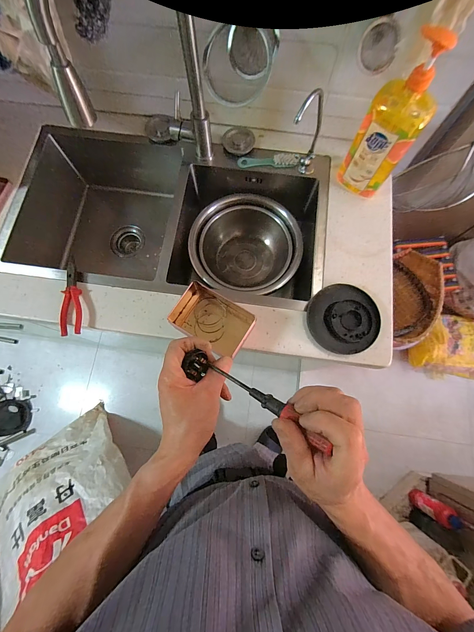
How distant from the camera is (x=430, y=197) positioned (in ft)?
2.286

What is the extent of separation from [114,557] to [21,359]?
4.841ft

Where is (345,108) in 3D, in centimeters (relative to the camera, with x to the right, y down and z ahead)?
(25.2, -48.4, 63.1)

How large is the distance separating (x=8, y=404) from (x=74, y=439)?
1.483 feet

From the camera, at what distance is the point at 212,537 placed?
0.843ft

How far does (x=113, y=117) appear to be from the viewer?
0.699 m

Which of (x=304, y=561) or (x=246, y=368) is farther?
(x=246, y=368)

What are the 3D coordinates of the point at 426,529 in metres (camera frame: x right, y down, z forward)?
(0.706, 0.793, 1.008)

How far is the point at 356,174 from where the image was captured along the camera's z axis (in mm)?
618

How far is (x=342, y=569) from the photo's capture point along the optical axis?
0.258 metres

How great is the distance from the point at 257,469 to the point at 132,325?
1.272 feet

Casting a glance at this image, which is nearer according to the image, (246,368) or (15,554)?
(15,554)

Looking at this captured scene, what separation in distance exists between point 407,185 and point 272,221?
0.374m

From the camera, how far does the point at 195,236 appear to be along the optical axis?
731 millimetres

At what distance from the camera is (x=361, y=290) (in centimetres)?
59.1

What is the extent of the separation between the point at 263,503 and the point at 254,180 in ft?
2.351

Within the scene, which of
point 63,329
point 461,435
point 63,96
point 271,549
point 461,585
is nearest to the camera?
point 271,549

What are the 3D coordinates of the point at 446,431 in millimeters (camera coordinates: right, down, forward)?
(975, 537, 1258)

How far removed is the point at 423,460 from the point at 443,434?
6.12 inches

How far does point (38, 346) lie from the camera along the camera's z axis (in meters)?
1.390

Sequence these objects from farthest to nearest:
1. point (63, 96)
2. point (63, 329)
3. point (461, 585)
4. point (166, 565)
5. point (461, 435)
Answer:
1. point (461, 435)
2. point (461, 585)
3. point (63, 329)
4. point (63, 96)
5. point (166, 565)

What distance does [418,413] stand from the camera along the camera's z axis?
1.276m

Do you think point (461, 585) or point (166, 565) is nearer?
point (166, 565)
